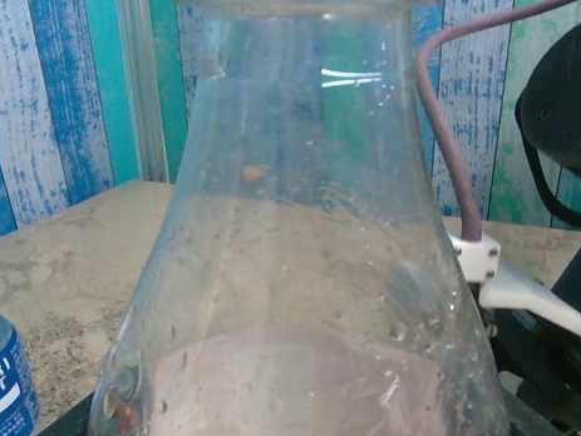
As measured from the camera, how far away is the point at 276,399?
0.06 m

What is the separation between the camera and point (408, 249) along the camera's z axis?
0.224 ft

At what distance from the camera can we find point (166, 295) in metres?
0.07

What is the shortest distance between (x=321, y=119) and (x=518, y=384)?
0.21 meters

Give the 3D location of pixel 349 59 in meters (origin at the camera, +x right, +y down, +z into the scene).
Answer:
(0.008, -0.021, 0.065)

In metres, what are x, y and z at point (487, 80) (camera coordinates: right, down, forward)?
(0.252, -0.176, 0.624)

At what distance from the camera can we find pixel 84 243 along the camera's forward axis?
58.4 cm

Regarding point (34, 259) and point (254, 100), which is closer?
point (254, 100)

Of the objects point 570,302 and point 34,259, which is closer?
point 570,302

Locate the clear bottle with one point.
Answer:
(304, 297)

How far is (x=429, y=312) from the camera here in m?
0.07

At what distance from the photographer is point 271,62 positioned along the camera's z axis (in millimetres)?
65

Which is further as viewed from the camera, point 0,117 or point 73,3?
point 73,3

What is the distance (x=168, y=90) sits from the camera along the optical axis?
0.82 meters

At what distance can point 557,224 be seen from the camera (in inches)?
25.59

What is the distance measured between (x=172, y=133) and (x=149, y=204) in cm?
18.8

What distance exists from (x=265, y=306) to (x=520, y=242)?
56.9 centimetres
